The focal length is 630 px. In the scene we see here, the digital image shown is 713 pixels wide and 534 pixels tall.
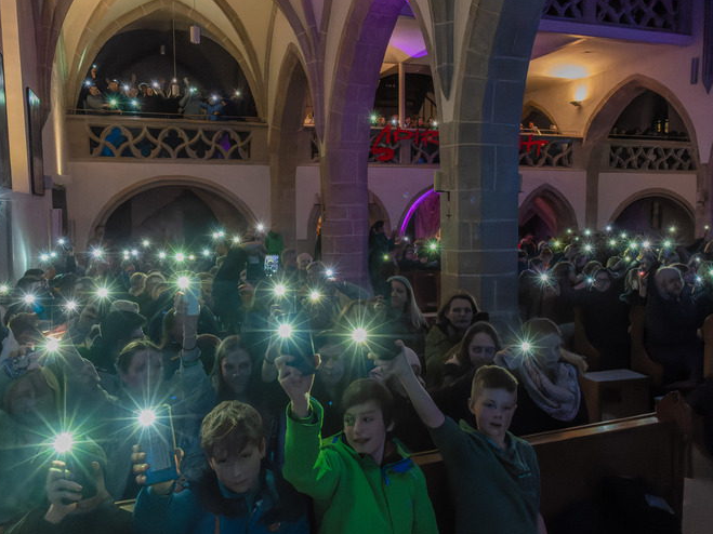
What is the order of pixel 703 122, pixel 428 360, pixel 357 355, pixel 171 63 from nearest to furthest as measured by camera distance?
pixel 357 355 → pixel 428 360 → pixel 703 122 → pixel 171 63

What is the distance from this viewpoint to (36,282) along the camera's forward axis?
4.93 m

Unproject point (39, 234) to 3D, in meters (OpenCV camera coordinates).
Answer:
(-4.47, -0.47, 9.13)

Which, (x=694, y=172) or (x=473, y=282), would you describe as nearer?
(x=473, y=282)

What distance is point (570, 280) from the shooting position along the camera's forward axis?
608 centimetres

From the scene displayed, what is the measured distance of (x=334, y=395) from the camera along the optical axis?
3.07 metres

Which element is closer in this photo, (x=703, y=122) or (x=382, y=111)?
(x=703, y=122)

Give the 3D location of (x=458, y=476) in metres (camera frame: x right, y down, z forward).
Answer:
(0.39, 0.81, 2.41)

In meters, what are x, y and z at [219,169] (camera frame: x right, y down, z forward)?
(-3.06, -2.19, 14.24)

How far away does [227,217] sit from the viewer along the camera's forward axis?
17443 mm

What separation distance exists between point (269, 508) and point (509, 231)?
4.46 metres

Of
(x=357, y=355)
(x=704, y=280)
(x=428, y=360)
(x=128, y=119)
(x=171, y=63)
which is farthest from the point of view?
(x=171, y=63)

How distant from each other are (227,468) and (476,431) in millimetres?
994

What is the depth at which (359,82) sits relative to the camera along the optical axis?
9.36 m

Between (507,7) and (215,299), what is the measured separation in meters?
3.60

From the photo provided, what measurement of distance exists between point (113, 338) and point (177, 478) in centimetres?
206

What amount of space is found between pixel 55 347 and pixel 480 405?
1.81 metres

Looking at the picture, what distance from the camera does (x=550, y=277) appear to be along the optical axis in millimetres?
6151

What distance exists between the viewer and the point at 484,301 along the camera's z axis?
600 centimetres

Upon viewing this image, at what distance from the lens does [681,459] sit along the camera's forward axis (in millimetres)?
3112

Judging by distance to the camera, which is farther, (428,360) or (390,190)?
(390,190)

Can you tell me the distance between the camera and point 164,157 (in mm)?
14057

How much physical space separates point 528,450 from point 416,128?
41.3ft
